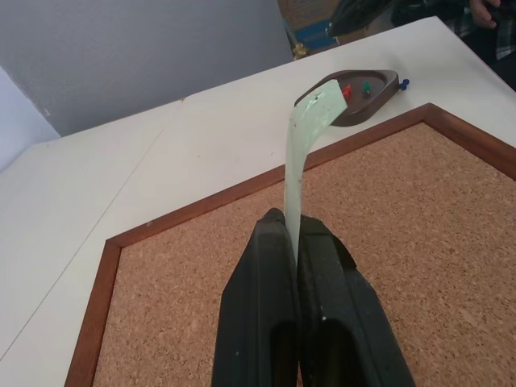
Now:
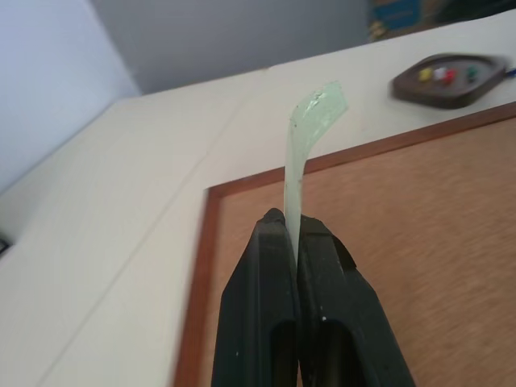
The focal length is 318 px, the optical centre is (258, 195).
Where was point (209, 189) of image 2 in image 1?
[111, 239]
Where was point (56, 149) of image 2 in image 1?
out of view
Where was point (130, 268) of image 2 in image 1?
[18, 347]
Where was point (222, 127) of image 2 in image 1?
[135, 166]
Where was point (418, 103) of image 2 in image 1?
hidden
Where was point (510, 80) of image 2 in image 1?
[401, 92]
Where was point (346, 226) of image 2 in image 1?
hidden
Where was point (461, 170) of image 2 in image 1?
[357, 190]
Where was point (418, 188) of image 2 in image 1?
[317, 214]
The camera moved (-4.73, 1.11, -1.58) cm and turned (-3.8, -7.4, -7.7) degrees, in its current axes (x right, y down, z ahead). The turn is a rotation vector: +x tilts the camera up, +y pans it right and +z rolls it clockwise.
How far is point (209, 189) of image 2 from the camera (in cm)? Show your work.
In image 1: (111, 239)
Lens distortion: small
Corrected for the turn = (111, 239) rotated by (3.8, 7.4, 7.7) degrees = (156, 200)
Disparity in x = 156 - 209 = -53 px
Pixels from centre = 156 - 258 = -102 px
Depth = (focal length * move right - pixels from centre * move ahead) / disparity = (318 * (-4.73) - (-102) * (-1.58)) / (-53) = (-1504.14 - 161.16) / (-53) = -1665.3 / (-53) = 31.4 cm
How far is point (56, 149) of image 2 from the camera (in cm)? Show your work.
In image 1: out of view, so can't triangulate
Estimated depth ~ 62.9 cm
